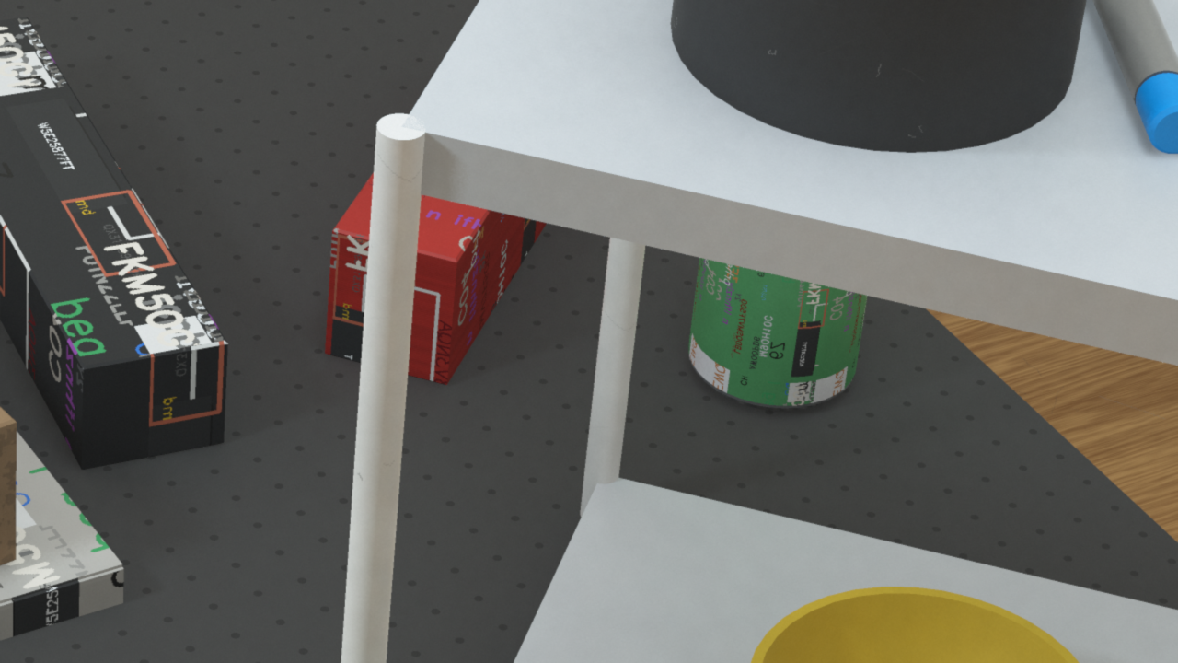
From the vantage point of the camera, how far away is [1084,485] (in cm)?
119.8

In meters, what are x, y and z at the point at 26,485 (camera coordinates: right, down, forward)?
(-0.163, 0.045, 1.130)

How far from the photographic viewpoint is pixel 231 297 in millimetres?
1241

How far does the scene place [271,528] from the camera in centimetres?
114.6

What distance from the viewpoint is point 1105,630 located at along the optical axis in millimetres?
1116

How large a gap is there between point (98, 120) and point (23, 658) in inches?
11.12

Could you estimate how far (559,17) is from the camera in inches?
33.41

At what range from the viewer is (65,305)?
116.3 cm

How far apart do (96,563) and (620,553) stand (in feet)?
0.49

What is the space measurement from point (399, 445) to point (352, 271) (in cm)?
35.2

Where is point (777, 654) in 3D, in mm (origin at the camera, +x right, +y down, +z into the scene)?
(51, 87, 1053)

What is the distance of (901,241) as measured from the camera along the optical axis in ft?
2.59

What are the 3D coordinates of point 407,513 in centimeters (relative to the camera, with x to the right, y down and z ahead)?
(-5.4, 5.4, 115.7)

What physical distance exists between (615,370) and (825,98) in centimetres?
32.6

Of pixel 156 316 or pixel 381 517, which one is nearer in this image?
pixel 381 517

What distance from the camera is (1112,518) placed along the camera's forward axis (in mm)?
1186

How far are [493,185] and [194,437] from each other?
0.38 metres

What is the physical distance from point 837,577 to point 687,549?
44 millimetres

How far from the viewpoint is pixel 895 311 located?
4.157 feet

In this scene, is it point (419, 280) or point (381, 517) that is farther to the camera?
point (419, 280)
